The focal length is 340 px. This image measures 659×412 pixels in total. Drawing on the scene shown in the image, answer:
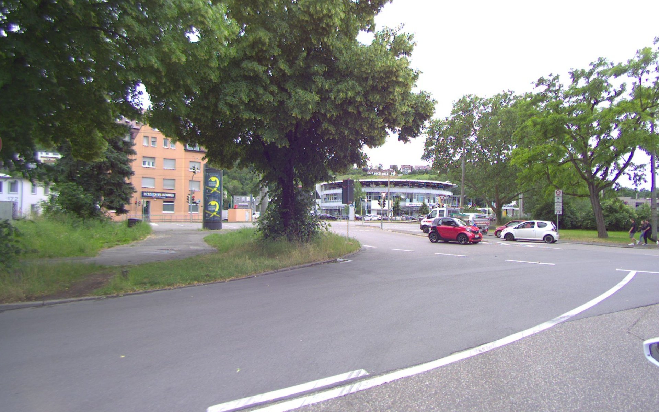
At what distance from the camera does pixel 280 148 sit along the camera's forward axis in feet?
42.0

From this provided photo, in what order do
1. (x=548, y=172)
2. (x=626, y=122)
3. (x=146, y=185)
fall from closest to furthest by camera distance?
(x=626, y=122), (x=548, y=172), (x=146, y=185)

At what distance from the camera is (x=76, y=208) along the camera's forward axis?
20828 millimetres

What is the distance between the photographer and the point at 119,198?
2201 centimetres

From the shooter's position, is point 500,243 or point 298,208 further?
point 500,243

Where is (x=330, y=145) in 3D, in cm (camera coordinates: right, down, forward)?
(-10, -275, 1543)

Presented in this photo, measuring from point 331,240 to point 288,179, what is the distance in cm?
332

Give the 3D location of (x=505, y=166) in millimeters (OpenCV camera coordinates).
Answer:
(21428, -5064, 41880)

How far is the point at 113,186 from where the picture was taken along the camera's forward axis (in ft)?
71.8

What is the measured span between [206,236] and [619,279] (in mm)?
17734

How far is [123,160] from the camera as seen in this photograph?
22743 millimetres

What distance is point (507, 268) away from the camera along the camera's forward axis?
30.6 ft

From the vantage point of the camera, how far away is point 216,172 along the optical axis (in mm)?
25491

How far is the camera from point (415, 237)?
73.3ft

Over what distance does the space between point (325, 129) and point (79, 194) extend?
699 inches

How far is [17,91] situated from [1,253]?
354cm

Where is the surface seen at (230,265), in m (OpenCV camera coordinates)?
(-2.84, 1.53, 9.40)

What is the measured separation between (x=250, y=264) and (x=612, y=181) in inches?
1365

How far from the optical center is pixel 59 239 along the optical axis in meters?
13.5

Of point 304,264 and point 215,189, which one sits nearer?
point 304,264

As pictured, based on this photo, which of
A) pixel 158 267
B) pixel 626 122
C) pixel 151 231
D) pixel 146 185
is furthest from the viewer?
pixel 146 185

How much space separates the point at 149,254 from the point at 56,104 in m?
5.25
